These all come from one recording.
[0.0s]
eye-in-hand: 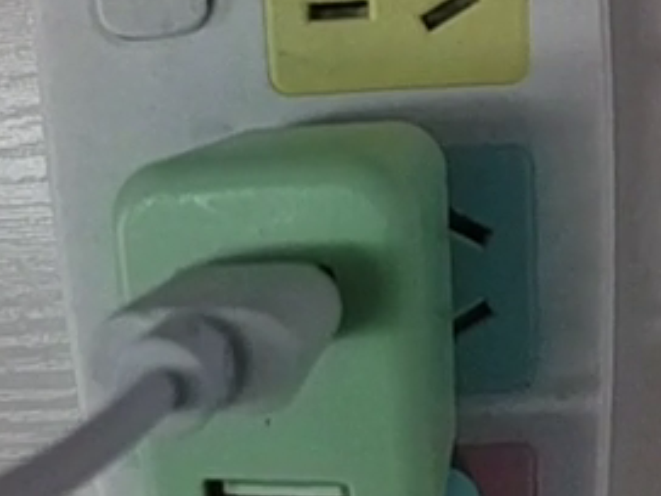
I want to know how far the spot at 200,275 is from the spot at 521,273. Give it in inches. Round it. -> 2 inches.
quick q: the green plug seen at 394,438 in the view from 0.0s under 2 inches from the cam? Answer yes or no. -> No.
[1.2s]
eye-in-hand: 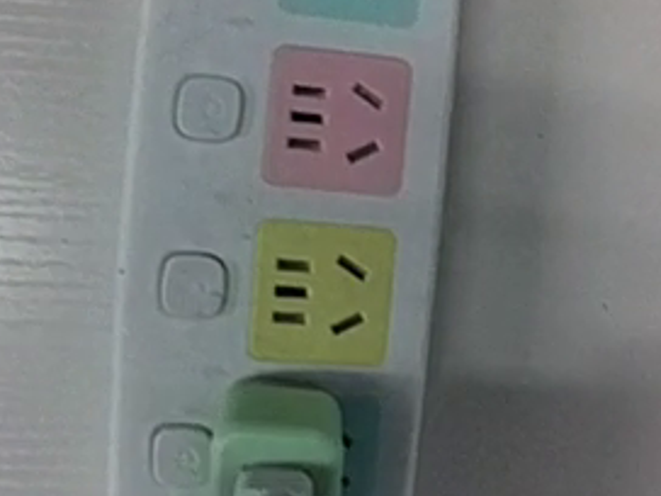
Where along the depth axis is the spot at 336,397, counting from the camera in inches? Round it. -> 8 inches.
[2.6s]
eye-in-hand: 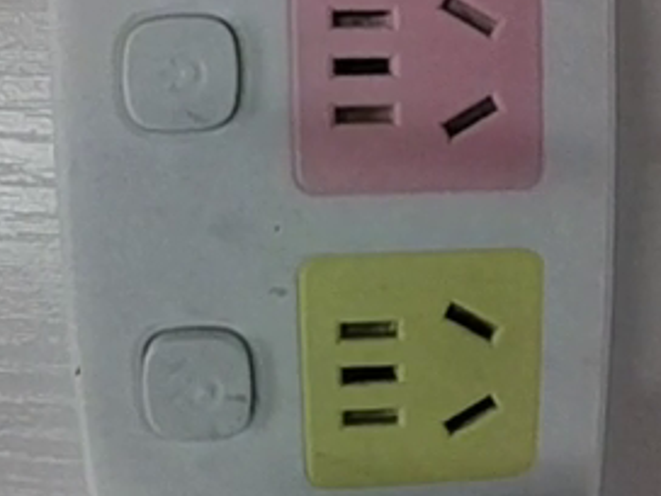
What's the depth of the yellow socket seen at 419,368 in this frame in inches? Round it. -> 4 inches.
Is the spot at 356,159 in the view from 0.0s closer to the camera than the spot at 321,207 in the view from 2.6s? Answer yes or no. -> Yes.
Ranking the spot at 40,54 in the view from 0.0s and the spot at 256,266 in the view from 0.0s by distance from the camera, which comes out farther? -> The spot at 40,54 in the view from 0.0s.
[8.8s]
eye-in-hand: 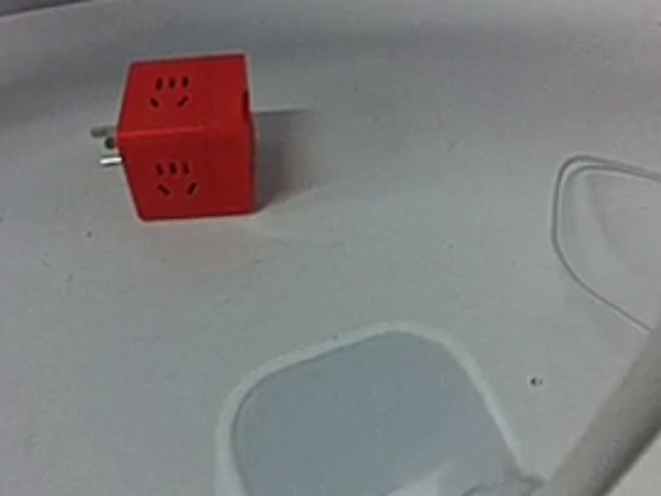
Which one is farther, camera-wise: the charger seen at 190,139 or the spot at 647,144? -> The spot at 647,144.
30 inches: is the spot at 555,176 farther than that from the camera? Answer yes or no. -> No.
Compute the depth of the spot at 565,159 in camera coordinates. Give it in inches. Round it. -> 17 inches.
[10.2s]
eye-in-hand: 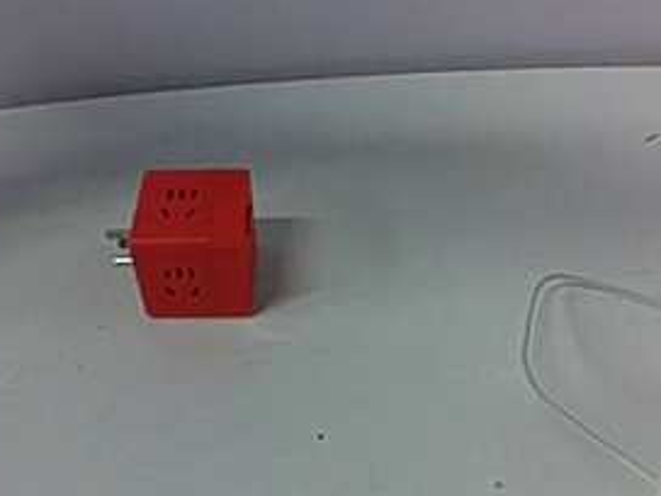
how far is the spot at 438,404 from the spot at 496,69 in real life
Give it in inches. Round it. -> 13 inches.
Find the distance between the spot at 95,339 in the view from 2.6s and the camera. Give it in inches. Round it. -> 4 inches.
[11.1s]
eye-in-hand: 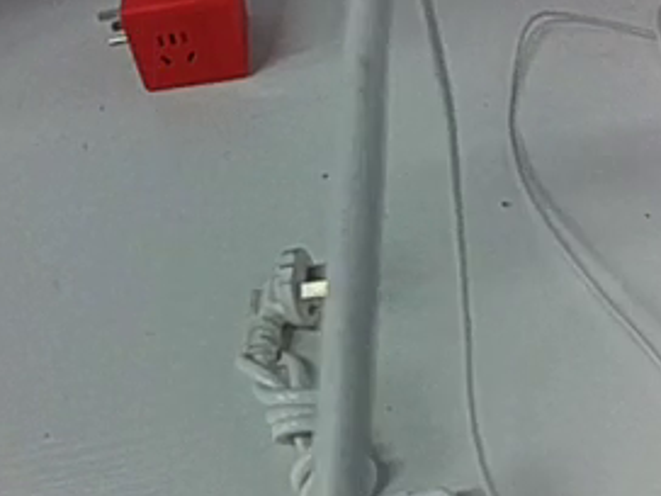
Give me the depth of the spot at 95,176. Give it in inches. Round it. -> 17 inches.
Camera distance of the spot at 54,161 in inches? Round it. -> 17 inches.
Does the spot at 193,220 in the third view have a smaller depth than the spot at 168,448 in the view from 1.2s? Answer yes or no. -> Yes.
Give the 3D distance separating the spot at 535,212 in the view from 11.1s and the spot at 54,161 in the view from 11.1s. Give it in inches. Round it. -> 10 inches.
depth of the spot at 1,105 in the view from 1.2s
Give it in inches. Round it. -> 8 inches.
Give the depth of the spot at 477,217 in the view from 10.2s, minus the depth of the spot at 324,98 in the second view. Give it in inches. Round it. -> 12 inches.
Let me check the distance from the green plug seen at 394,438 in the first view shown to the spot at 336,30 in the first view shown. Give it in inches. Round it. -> 2 inches.
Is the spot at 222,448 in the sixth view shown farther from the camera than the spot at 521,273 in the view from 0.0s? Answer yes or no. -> Yes.
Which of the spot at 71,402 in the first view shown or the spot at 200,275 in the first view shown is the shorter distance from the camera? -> The spot at 200,275 in the first view shown.
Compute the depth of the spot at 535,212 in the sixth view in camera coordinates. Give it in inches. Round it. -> 15 inches.
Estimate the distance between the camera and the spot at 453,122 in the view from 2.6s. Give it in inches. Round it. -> 4 inches.
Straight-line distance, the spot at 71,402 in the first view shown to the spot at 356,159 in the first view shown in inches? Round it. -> 4 inches.
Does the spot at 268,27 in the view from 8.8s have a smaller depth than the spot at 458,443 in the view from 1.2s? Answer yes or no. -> No.
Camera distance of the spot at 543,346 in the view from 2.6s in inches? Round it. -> 5 inches.
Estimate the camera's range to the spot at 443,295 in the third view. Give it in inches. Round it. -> 4 inches.
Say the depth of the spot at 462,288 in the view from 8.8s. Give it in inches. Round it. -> 15 inches.
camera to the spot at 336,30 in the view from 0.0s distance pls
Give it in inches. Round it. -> 4 inches.
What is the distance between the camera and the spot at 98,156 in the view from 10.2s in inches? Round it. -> 22 inches.
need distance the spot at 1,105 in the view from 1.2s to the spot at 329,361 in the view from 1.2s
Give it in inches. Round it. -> 4 inches.
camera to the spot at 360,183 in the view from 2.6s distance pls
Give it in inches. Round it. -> 4 inches.
